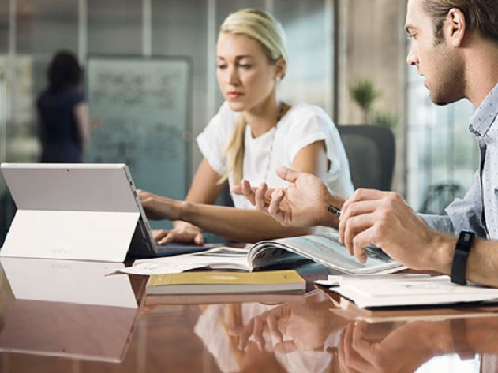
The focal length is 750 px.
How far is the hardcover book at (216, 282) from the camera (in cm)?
106.9
